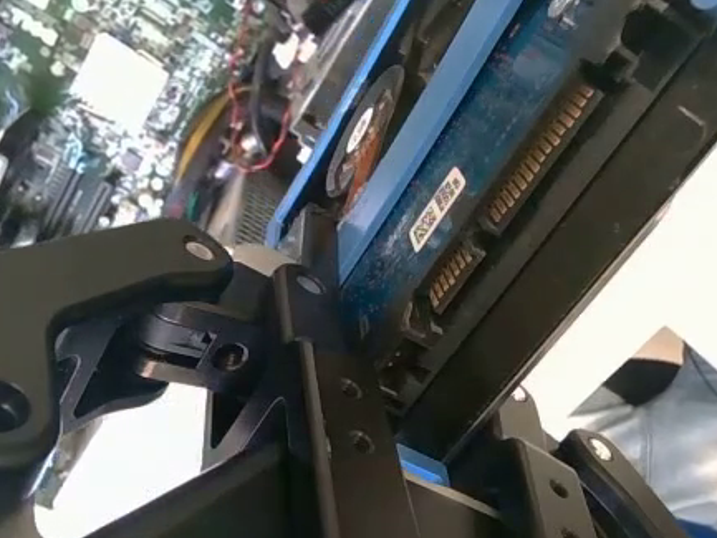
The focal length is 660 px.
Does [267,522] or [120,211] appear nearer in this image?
[267,522]

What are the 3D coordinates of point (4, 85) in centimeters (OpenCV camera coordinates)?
(-21.9, -11.4, 40.5)

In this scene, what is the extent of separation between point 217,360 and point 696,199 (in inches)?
18.72

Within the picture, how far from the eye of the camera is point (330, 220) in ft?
0.516

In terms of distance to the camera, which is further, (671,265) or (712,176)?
(671,265)

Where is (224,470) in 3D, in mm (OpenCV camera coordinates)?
(-16, 25, 79)

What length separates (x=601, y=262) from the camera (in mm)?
99

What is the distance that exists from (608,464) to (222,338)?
0.232 ft

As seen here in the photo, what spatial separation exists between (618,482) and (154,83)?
0.377m

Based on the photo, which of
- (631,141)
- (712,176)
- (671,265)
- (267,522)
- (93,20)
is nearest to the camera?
(267,522)

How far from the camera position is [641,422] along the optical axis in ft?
2.990

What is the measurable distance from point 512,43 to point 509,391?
0.060m

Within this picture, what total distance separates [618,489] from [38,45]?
0.409 meters

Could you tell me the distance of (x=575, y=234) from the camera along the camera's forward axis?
99mm

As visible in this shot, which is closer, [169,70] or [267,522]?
[267,522]

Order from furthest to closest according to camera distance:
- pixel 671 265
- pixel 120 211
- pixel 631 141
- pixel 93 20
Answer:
pixel 671 265, pixel 120 211, pixel 93 20, pixel 631 141

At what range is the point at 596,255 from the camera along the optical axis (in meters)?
0.099

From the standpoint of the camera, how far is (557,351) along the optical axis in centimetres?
55.7

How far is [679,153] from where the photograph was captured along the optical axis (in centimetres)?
9.3

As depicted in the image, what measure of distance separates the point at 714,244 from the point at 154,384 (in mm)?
513

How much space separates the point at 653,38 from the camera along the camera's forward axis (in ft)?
0.302

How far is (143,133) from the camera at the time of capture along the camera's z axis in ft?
1.398

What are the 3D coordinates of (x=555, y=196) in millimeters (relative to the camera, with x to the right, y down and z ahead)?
(30, -11, 99)
